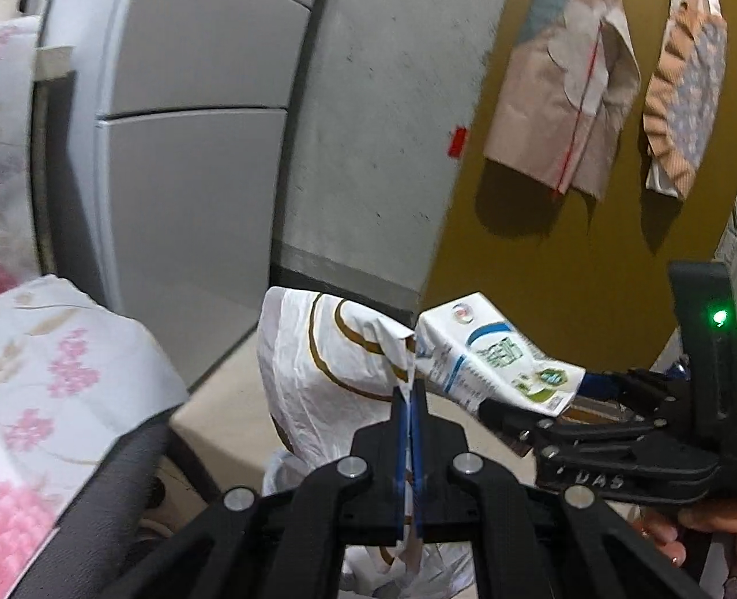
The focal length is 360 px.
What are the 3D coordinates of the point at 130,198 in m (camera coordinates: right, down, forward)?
(-0.367, -0.154, 0.438)

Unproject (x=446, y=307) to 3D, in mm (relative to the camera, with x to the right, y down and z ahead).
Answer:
(53, 5, 238)

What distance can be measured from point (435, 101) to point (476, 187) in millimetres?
238

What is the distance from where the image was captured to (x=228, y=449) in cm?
65.5

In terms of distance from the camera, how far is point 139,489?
0.489 feet

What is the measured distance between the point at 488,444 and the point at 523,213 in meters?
0.559

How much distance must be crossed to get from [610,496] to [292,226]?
3.294ft

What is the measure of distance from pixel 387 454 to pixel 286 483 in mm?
357

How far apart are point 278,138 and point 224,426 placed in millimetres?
673

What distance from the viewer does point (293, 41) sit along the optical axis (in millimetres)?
640

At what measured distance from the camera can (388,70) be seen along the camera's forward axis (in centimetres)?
73.7

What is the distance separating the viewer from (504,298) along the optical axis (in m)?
0.842

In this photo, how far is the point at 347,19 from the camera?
698 mm

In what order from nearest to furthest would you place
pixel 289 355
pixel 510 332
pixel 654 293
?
pixel 289 355, pixel 510 332, pixel 654 293

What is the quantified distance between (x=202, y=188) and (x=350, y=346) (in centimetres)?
59.7

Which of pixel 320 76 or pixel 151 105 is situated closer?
pixel 151 105

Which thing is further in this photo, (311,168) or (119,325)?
(311,168)

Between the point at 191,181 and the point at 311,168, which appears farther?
the point at 311,168

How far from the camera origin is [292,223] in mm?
1002

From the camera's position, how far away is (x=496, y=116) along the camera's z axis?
23.27 inches

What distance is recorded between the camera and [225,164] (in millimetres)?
632

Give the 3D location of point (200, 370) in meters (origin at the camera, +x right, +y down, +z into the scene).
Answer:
(-0.407, 0.167, 0.778)

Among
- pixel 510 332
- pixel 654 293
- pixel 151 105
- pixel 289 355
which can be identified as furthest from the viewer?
pixel 654 293
